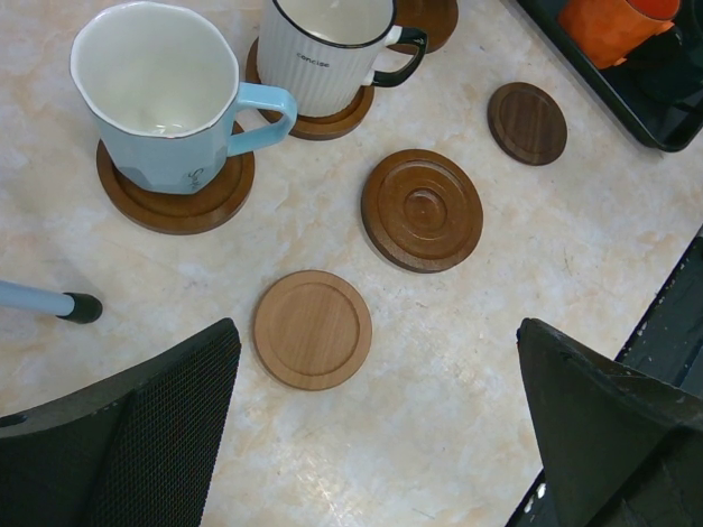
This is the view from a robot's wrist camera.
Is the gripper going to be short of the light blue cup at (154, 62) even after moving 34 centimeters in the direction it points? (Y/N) N.
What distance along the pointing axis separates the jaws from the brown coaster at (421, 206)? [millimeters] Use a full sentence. The fingertips would come level with the brown coaster at (421, 206) after a forward move of 229 millimeters.
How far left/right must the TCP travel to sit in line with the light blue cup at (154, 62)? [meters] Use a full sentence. The lateral offset of the light blue cup at (154, 62) from the gripper fingertips is 0.138 meters left.
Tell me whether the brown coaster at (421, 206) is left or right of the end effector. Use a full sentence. The brown coaster at (421, 206) lies to the gripper's right.
